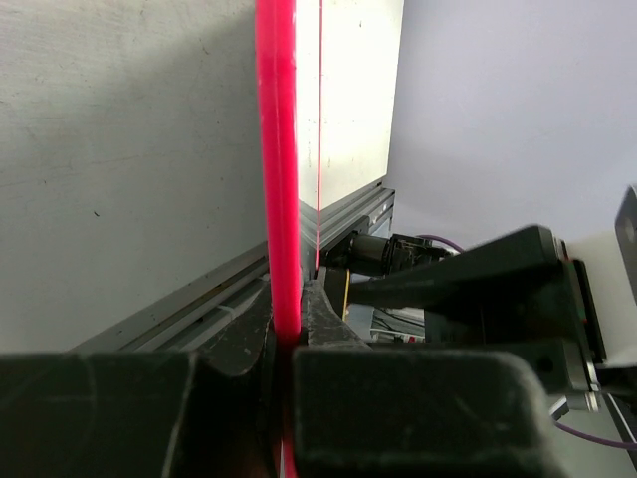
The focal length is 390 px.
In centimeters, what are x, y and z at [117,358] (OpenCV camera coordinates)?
(-1.7, 1.0, 3.5)

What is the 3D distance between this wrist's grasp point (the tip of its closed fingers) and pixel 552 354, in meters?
0.113

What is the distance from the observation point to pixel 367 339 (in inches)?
35.35

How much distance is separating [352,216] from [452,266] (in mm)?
420

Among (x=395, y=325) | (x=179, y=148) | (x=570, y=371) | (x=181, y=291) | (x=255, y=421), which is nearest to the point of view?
(x=255, y=421)

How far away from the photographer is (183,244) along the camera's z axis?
26.7 cm

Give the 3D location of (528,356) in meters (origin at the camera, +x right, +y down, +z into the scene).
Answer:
(0.095, 0.050, 0.170)

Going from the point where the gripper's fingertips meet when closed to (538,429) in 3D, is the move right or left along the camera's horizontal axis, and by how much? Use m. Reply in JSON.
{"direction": "right", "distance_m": 0.023}

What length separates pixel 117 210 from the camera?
212 millimetres

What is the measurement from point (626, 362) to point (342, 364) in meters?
0.187

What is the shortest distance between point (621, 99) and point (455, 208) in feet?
1.041

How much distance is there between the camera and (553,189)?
71.7cm

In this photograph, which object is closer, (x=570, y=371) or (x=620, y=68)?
(x=570, y=371)

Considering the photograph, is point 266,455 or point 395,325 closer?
point 266,455

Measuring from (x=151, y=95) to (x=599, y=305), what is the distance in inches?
9.87

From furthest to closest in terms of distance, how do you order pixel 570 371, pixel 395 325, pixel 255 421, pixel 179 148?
pixel 395 325
pixel 179 148
pixel 570 371
pixel 255 421

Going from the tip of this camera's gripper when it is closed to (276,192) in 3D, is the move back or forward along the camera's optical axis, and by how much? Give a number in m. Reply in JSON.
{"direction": "back", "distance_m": 0.073}

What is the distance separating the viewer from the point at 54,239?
0.599ft

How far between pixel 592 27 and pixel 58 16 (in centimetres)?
76.9

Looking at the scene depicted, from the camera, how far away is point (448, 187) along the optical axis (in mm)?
792

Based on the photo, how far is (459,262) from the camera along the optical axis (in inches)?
8.10

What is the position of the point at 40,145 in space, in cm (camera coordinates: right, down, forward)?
(-11.9, -4.2, 16.9)

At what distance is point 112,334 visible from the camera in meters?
0.228

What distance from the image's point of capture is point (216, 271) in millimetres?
314

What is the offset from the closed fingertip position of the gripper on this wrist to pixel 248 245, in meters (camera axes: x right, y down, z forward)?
(-0.050, -0.014, 0.195)

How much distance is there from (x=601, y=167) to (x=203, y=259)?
2.359ft
